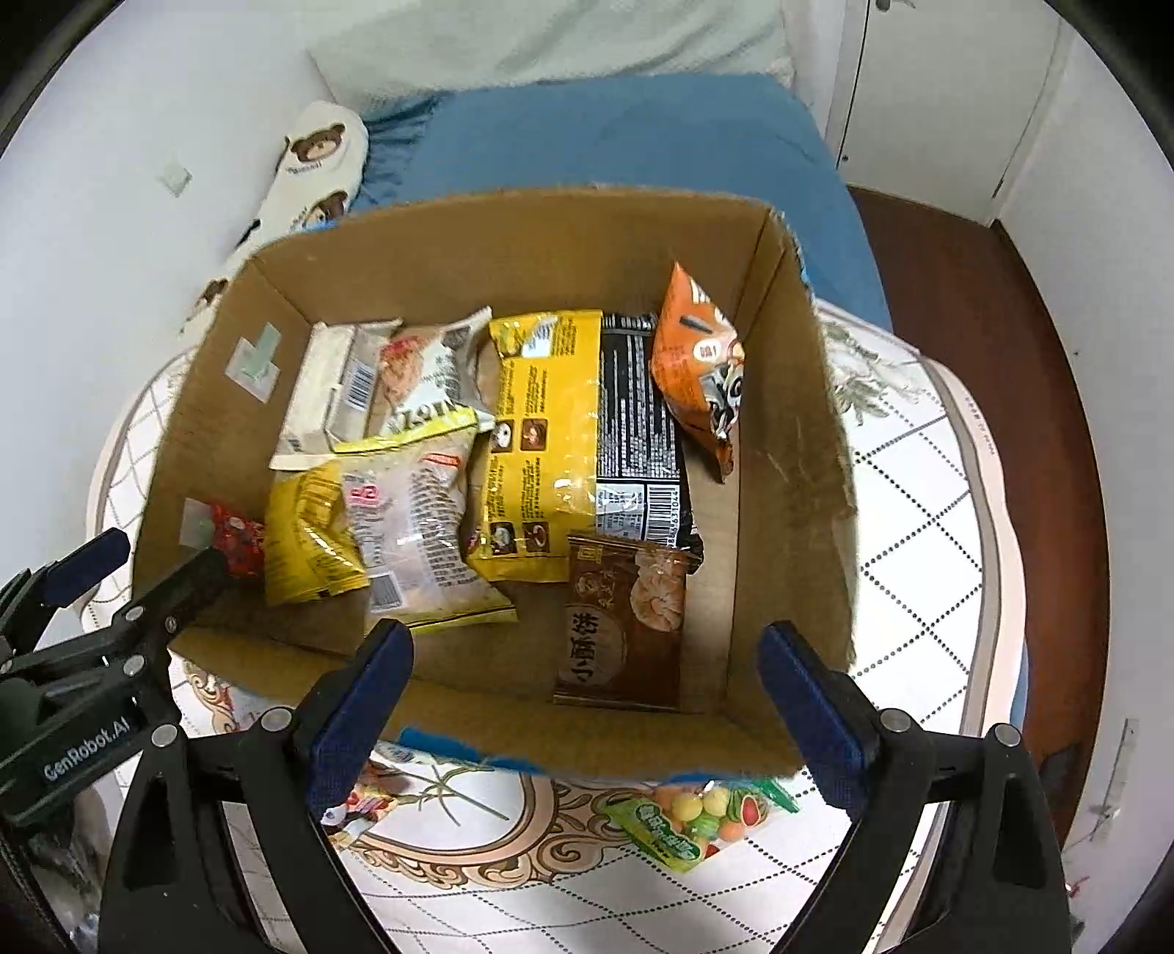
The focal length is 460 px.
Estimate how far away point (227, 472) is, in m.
0.215
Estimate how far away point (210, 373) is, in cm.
19.0
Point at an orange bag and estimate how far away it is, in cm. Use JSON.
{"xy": [697, 352], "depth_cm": 21.7}
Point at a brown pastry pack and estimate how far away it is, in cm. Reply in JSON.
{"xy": [624, 624], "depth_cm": 21.5}
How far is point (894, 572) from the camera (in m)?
0.228
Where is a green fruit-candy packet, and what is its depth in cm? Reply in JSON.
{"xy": [682, 814], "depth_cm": 21.2}
